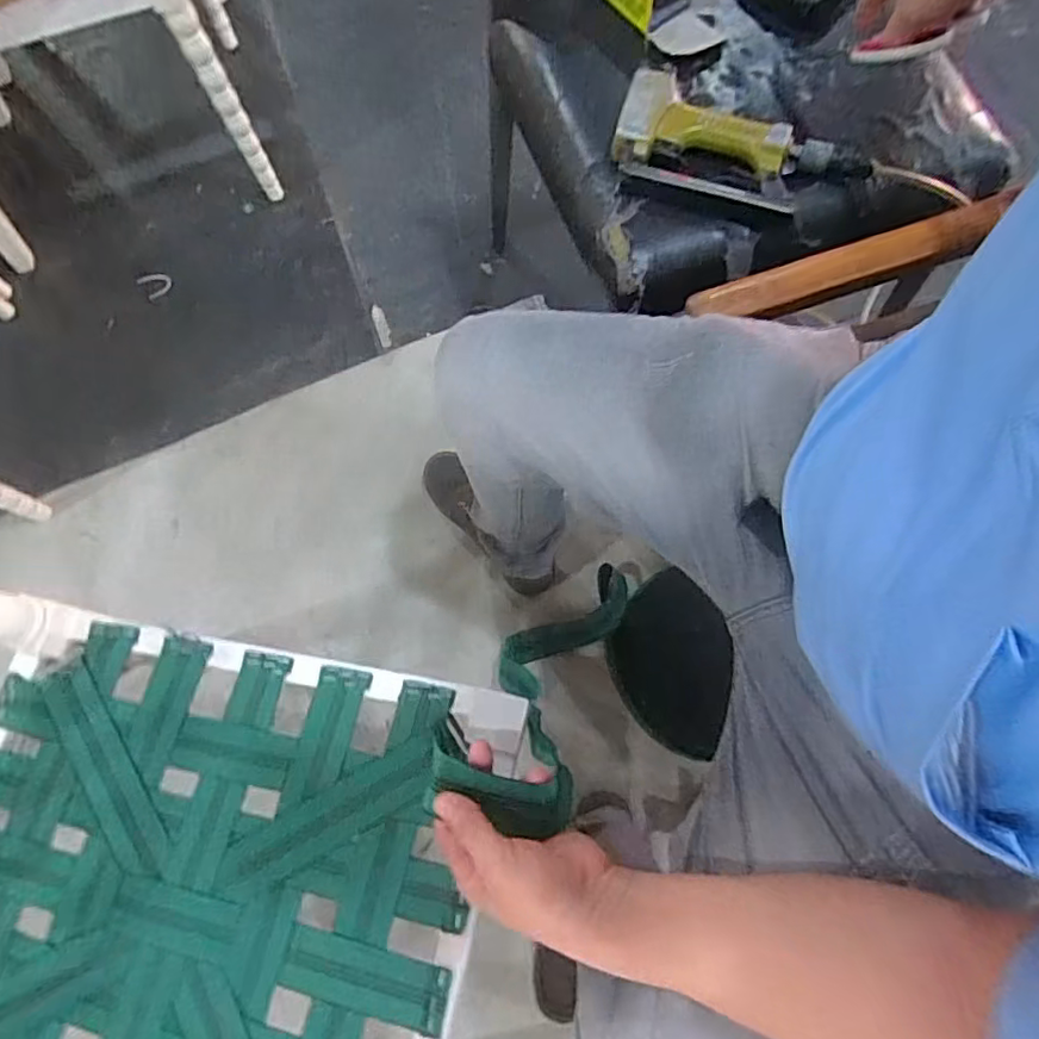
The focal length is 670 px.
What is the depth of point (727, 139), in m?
0.646
